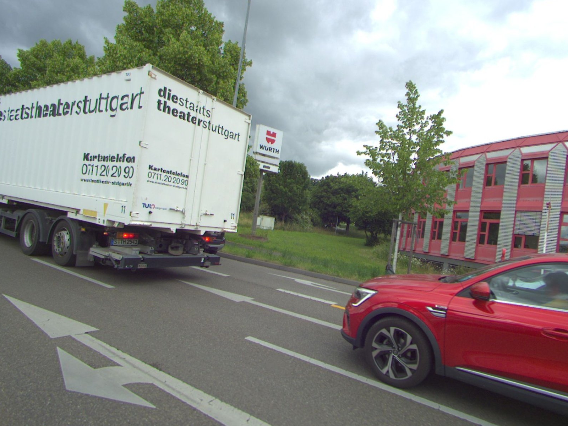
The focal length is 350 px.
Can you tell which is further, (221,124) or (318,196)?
(318,196)

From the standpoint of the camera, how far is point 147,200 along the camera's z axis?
20.2ft

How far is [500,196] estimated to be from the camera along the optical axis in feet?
64.5

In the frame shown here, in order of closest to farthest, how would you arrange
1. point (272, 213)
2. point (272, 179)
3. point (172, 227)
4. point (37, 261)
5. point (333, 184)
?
1. point (172, 227)
2. point (37, 261)
3. point (272, 179)
4. point (272, 213)
5. point (333, 184)

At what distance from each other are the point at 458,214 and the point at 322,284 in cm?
1735

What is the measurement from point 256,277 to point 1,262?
5260mm

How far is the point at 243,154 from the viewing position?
796 centimetres

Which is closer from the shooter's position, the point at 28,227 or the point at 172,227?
the point at 172,227

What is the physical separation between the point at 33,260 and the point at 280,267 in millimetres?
6427

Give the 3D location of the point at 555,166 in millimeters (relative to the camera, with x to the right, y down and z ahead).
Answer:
(13959, -2320, 17279)

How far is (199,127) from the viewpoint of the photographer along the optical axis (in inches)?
272

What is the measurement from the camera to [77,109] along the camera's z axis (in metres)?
7.32

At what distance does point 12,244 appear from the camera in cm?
961

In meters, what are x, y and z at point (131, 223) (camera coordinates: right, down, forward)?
(-2.51, 0.16, 5.93)

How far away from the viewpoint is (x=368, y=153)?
38.2ft

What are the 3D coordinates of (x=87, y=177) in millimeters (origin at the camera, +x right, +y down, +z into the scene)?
(-3702, -640, 6864)

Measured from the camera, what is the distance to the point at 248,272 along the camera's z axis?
32.1ft

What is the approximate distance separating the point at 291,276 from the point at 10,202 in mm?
7362

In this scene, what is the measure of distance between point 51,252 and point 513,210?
68.5 feet

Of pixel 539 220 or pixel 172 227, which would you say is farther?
pixel 539 220

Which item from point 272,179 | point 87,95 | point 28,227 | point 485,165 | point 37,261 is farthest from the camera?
point 272,179

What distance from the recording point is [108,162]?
21.3ft

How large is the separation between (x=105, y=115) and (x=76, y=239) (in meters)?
2.40
